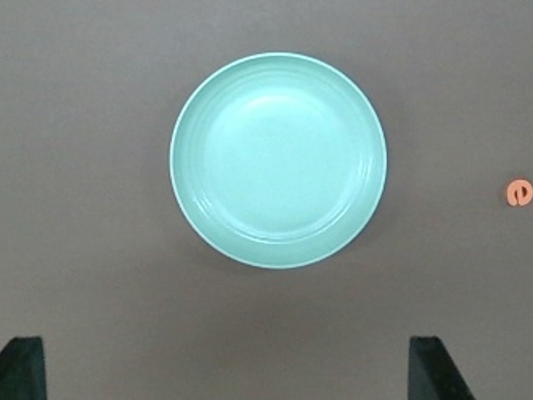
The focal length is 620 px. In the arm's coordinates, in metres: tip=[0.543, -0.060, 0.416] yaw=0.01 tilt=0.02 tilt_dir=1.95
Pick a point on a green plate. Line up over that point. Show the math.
Green plate: at (279, 145)
Spot straight below the gripper: (259, 150)
Offset right in the picture ≈ 0.019 m
Offset up in the picture ≈ 0.004 m
Picture right, in the arm's axes = (cos(yaw), sin(yaw)) = (cos(0.01), sin(0.01)) = (1.000, 0.010)
Picture up, in the arm's axes = (-sin(yaw), cos(yaw)) = (-0.010, 1.000)
Move = offset right × picture right + offset up × picture up = 0.019 × (1.000, 0.010) + 0.004 × (-0.010, 1.000) = (0.019, 0.004) m
Target = tip + move = (0.543, -0.060) + (0.019, 0.004) = (0.562, -0.056) m
Distance to move = √(0.019² + 0.004²) = 0.019 m
Already lined up (within 0.02 m)? 0.019 < 0.02, so yes
